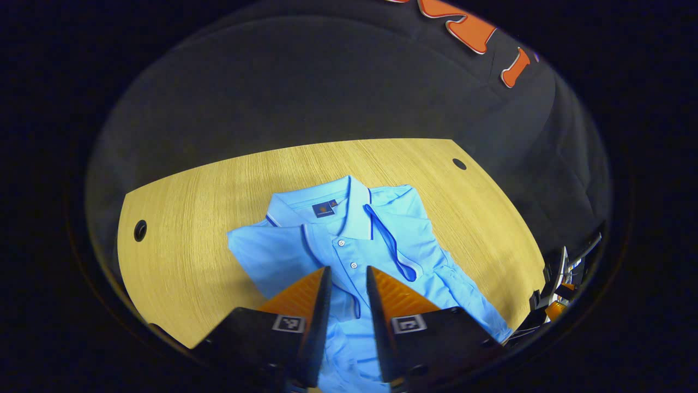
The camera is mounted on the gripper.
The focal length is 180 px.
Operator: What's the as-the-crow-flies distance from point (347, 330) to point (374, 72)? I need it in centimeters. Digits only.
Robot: 43.2
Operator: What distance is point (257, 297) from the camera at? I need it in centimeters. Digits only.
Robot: 16.2
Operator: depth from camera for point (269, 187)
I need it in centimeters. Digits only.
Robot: 27.3
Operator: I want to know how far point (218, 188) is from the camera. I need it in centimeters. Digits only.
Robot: 25.0
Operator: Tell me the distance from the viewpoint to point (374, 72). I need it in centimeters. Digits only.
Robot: 22.1
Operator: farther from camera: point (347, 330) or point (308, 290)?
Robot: point (347, 330)
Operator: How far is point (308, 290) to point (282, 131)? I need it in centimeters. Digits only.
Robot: 30.5
